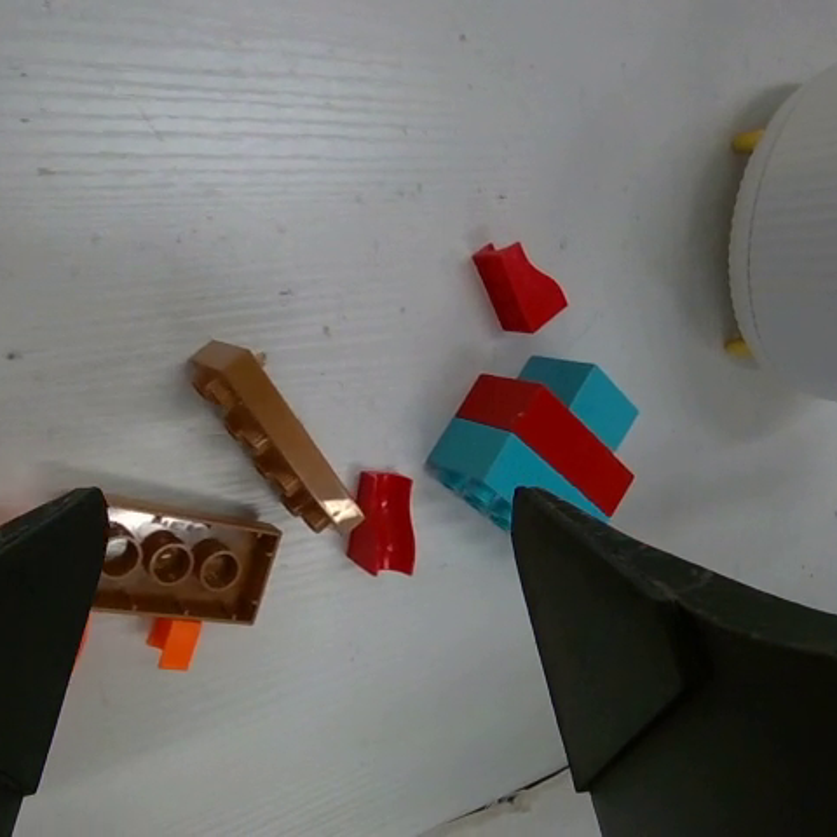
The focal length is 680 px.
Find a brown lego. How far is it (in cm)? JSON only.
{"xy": [231, 379], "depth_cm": 17.7}
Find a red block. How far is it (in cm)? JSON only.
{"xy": [522, 408], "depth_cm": 22.6}
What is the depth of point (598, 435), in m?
0.24
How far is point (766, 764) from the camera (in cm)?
6.4
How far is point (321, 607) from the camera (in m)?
0.24
